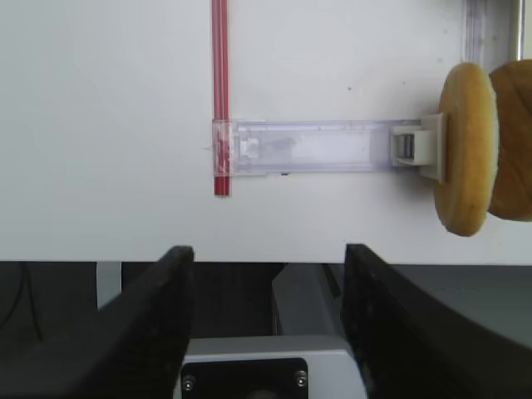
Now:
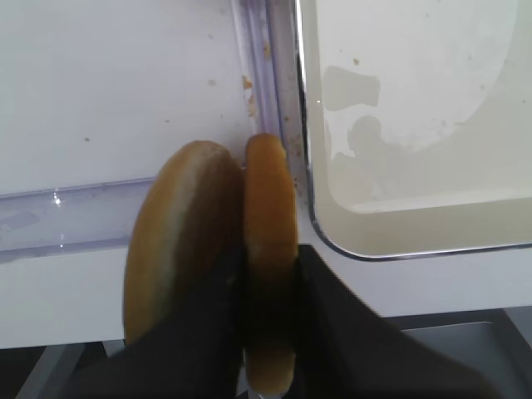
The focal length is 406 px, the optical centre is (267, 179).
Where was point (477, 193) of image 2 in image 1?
out of view
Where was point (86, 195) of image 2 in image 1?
[335, 128]
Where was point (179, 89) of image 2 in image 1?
[419, 61]
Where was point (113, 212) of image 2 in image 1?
[350, 144]
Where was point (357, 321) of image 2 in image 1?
on the gripper
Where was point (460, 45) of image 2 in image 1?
out of view
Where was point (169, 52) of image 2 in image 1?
[419, 37]
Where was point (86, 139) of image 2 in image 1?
[348, 88]
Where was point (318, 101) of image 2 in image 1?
hidden
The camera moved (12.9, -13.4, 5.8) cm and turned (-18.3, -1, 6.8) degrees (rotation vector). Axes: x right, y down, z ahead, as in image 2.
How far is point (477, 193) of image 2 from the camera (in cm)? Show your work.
Match in image 1: out of view, so can't triangulate
Depth by eye ≈ 19.5 cm
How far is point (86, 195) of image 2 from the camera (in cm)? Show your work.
Match in image 1: (335, 128)
Lens distortion: small
Corrected for the turn = (335, 128) rotated by (18.3, 1, -6.8) degrees = (334, -24)
Disparity in x = 334 − 86 = 248 px
Pixels from centre = 334 − 267 = 67 px
Depth = (focal length × move right − pixels from centre × move ahead) ÷ disparity = (406 × 12.9 − 67 × 5.8) ÷ 248 = (5237.4 − 388.6) ÷ 248 = 4848.8 ÷ 248 = 19.6 cm
